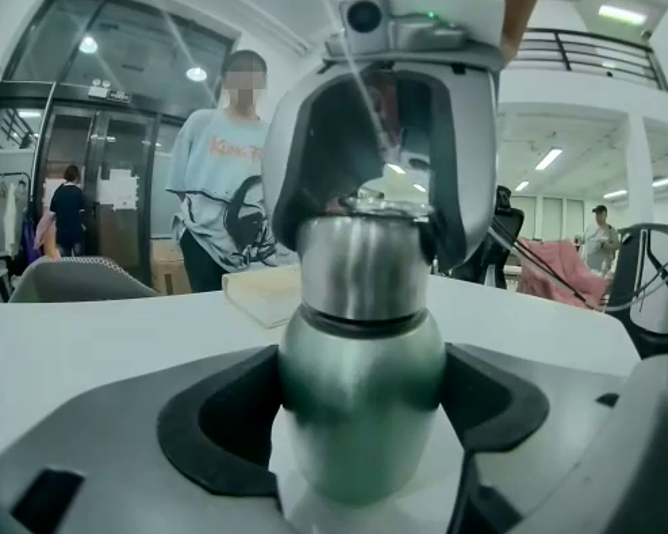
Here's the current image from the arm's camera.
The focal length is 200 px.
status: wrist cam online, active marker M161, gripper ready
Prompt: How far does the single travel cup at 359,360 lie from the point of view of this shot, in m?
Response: 0.065

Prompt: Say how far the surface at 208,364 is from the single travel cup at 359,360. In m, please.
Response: 0.056

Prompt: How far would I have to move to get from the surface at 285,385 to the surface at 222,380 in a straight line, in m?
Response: 0.030

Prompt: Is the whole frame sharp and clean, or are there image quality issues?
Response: It's a bit soft and hazy, with light streaks near the top, and the face of the nearest person is pixelated.

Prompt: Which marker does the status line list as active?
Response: The active marker is M161.

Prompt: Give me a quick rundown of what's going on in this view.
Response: A gripper is around a rounded metallic green container with a silver top, and a second grey and black device is positioned over it from above. They're at a white table in a bright indoor space with chairs and glass doors. One person stands close to the table, and other people are visible farther back.

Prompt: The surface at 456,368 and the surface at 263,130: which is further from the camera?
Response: surface at 263,130

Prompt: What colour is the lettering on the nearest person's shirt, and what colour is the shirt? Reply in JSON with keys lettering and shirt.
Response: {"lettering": "orange", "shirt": "light blue"}

